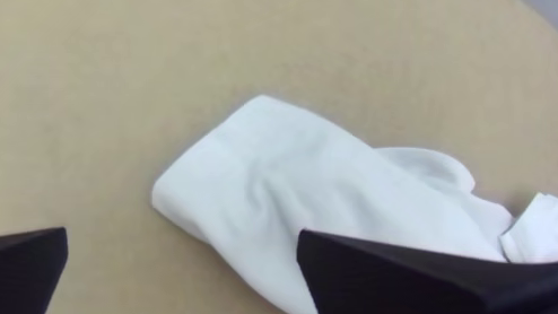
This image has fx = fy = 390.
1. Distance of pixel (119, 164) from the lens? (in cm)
Its depth is about 21.7 centimetres.
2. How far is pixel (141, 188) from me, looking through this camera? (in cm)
About 22.0 centimetres from the camera.
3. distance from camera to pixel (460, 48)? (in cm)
It's about 34.9 centimetres away.
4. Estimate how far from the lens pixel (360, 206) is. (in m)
0.253 metres from the camera.
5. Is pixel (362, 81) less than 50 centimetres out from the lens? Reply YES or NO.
YES
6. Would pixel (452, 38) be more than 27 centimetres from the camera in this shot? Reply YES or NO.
YES
